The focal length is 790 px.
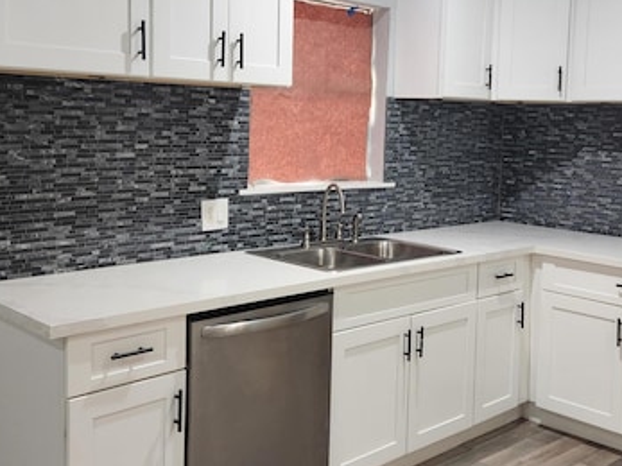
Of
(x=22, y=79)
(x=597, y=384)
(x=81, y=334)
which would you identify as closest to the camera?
(x=81, y=334)

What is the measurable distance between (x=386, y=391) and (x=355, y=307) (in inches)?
15.5

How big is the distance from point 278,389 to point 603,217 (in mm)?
2157

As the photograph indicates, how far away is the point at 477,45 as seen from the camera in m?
3.60

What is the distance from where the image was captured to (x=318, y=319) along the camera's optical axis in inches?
106

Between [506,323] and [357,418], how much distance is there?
951 millimetres

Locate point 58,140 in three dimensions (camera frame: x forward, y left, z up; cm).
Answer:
(263, 82, 30)

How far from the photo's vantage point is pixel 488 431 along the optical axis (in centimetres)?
362

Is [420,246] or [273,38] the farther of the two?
[420,246]

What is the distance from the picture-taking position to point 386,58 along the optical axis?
12.1 feet

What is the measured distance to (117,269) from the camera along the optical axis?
9.11ft

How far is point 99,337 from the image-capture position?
7.14 feet

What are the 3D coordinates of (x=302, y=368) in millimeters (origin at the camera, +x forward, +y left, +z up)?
(2668, 26, -447)

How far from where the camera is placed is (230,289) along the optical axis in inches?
98.3

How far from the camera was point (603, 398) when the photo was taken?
11.1 feet

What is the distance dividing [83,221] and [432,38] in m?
1.75

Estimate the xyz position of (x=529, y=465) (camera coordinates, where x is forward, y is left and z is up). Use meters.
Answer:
(3.29, -0.91, -0.96)

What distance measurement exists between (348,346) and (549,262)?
119 cm

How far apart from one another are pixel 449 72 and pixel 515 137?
94 cm

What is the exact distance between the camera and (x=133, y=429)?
2279mm

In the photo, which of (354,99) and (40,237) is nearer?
(40,237)

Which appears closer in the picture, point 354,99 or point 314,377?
point 314,377

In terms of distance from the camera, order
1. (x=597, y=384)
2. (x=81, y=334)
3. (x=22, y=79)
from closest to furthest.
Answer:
1. (x=81, y=334)
2. (x=22, y=79)
3. (x=597, y=384)
